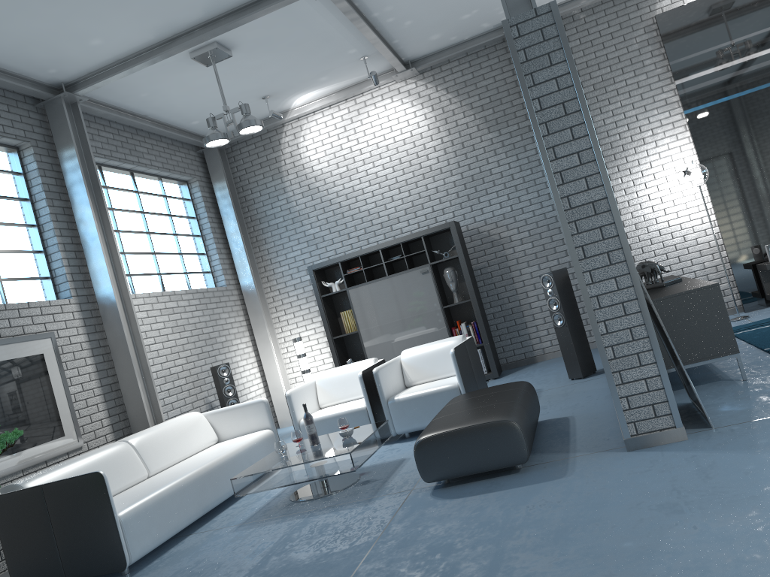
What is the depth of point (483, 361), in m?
7.857
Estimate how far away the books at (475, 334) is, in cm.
792.6
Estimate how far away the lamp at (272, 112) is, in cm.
806.4
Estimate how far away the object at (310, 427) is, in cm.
492.6
